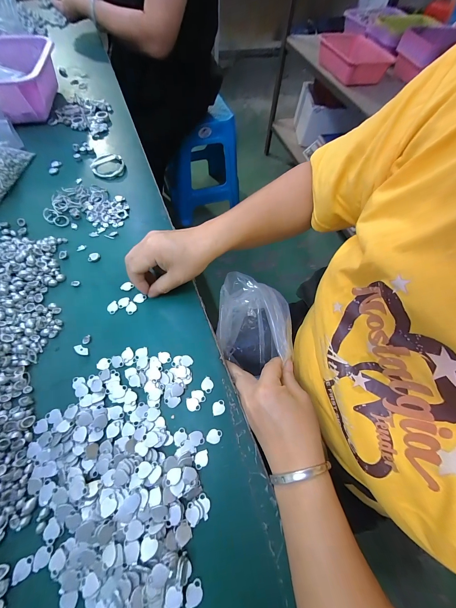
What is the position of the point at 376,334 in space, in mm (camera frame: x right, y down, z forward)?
(123, 25, 195)

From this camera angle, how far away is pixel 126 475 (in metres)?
0.220

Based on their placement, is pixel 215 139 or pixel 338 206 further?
pixel 215 139

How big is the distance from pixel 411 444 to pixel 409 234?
15.1cm

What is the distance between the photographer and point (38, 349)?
28.2 cm

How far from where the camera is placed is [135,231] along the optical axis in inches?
14.84

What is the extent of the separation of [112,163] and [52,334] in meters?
0.340

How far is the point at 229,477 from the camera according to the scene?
0.768ft

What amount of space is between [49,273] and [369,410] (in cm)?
41.2

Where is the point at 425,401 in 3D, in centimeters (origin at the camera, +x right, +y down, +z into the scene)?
(14.2, 7.0, 16.8)

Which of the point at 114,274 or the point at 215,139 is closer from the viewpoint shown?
the point at 114,274

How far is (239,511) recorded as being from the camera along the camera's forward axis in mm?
222

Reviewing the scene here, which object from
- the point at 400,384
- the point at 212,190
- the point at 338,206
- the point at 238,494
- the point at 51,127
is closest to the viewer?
the point at 400,384

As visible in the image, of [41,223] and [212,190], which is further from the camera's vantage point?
[212,190]

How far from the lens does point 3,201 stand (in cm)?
39.9

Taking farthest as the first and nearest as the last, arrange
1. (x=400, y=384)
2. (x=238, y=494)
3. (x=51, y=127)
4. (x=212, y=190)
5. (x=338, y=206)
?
(x=212, y=190) → (x=51, y=127) → (x=338, y=206) → (x=238, y=494) → (x=400, y=384)

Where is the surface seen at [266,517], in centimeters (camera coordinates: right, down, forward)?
(3.6, 20.0, 22.0)

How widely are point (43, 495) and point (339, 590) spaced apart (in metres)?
0.257

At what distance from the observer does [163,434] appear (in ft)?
0.793

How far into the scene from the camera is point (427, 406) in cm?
16.7

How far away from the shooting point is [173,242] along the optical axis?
27.1cm

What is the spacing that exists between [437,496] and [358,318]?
0.420 feet

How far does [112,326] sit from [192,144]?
1.164 m
